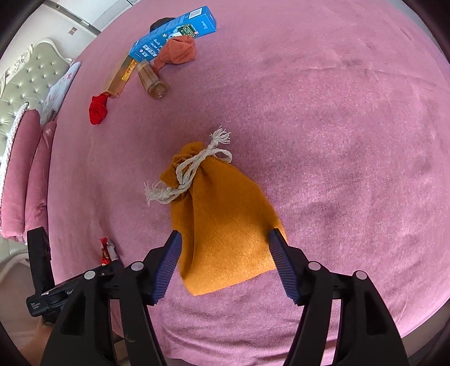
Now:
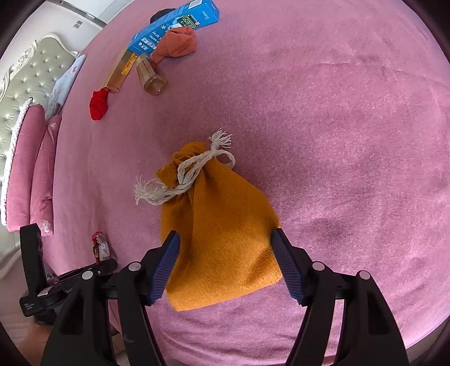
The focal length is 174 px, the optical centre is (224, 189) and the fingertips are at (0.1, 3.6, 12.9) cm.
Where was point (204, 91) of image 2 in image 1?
[205, 95]
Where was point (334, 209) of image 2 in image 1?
[328, 192]
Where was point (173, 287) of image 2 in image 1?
[185, 274]
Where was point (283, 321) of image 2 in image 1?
[289, 305]
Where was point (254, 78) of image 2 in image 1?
[251, 83]
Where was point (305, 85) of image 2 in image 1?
[296, 88]
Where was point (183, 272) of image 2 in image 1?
[191, 261]
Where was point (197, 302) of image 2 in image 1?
[207, 286]
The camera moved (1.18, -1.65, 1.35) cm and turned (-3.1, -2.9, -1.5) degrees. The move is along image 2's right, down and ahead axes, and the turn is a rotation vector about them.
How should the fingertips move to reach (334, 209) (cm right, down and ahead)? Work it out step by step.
In image 1: (328, 192)
Lens distortion: large, but it mostly cancels out here
Corrected for the turn = (328, 192) rotated by (3.1, 2.9, 1.5) degrees = (340, 185)
Shift in y = 185 - 209 = -24 px
Pixels from centre = 185 - 189 = -4 px
Depth = (focal length * move down - pixels from centre * move ahead) / shift = (174 * (-1.65) - (-4) * 1.35) / (-24) = (-287.1 - (-5.4)) / (-24) = -281.7 / (-24) = 11.7 cm
Right of the camera ~ 8.8 cm
Down from the camera ~ 1.6 cm
Offset = (right, down, depth) - fingertips = (8.8, 1.6, 11.7) - (0.1, 3.6, 12.9) = (8.7, -2.0, -1.2) cm
Would the fingertips close on that exact spot? no
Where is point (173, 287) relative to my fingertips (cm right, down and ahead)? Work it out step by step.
In image 1: (185, 274)
Lens distortion: too large to triangulate
Estimated depth ~ 12.4 cm
Right of the camera ~ -4.2 cm
Down from the camera ~ 8.2 cm
Offset = (right, down, depth) - fingertips = (-4.2, 8.2, 12.4) - (0.1, 3.6, 12.9) = (-4.3, 4.6, -0.5) cm
Would the fingertips close on that exact spot? no
